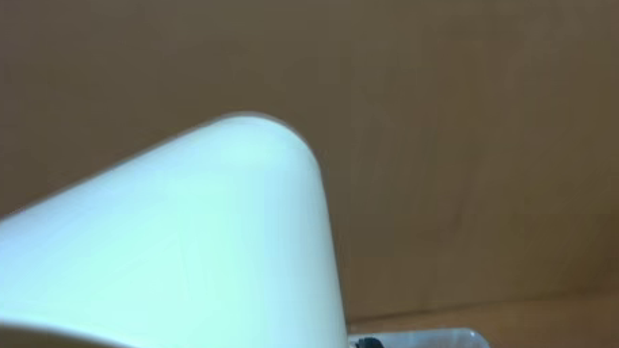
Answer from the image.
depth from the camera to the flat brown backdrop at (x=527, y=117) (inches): 19
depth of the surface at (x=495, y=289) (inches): 26
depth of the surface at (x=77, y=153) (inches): 17
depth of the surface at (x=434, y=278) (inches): 25
